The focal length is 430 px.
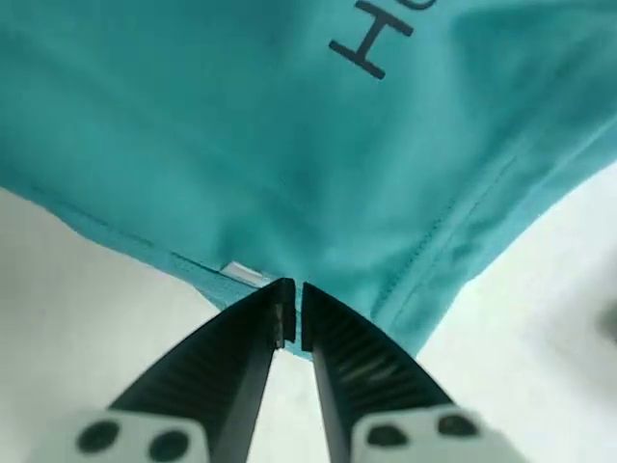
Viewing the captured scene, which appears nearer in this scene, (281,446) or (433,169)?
(433,169)

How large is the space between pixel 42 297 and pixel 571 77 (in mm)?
212

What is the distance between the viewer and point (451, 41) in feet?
0.464

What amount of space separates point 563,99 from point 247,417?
0.142 meters

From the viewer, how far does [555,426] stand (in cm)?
19.6

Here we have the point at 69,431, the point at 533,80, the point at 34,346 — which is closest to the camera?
the point at 69,431

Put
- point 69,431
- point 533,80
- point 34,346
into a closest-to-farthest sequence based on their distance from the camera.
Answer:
1. point 69,431
2. point 533,80
3. point 34,346

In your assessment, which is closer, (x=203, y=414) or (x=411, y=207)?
(x=203, y=414)

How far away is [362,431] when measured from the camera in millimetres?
74

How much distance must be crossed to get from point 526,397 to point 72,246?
0.650 feet

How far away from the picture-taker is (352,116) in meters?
0.147

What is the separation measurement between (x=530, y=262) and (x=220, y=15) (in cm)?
14.3

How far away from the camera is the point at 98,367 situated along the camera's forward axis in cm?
18.4

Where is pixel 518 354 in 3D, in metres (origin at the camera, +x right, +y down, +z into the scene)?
(0.084, 0.052, 0.184)

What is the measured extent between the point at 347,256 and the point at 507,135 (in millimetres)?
70

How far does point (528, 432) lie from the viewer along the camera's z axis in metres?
0.197

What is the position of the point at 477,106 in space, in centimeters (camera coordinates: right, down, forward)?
(5.5, -4.3, 15.0)

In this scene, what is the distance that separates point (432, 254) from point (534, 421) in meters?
0.099

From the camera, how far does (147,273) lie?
0.171 meters

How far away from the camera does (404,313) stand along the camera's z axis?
0.170 m

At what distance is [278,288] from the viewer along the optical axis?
0.419 feet

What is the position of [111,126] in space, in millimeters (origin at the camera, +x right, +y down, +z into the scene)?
(-69, -35, 145)

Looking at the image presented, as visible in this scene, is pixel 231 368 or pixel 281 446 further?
pixel 281 446
